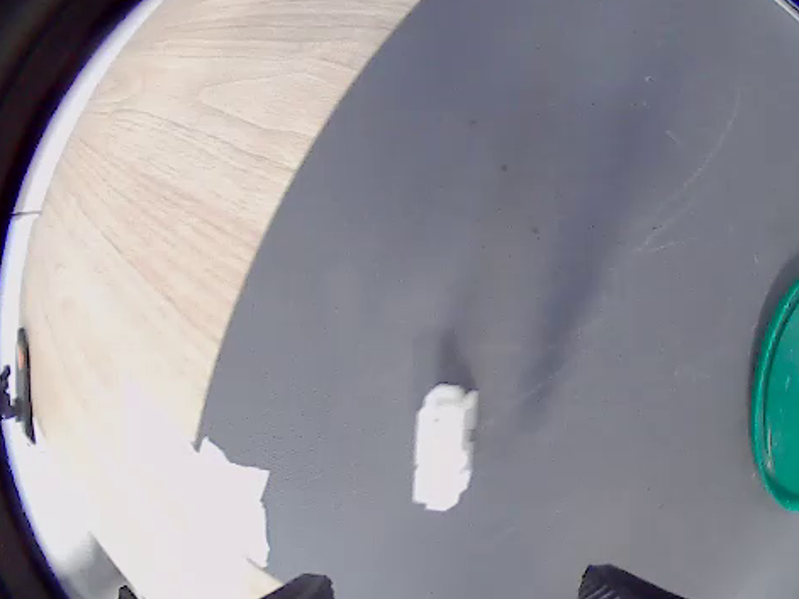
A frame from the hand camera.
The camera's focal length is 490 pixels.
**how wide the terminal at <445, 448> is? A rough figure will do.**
16 millimetres.

